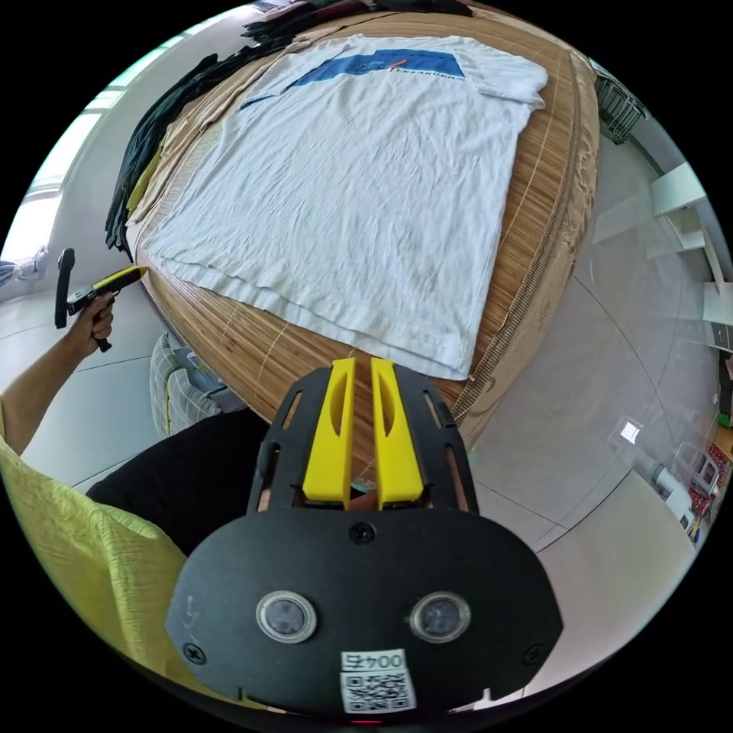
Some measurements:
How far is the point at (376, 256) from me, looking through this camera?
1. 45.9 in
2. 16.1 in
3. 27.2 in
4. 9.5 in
4.
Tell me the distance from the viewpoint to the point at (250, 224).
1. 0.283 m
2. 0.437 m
1.
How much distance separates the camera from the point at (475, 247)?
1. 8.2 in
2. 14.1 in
1.
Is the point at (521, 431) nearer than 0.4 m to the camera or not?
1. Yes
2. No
2.
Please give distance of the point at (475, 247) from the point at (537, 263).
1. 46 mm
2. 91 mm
2.
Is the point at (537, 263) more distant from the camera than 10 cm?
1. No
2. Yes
2.
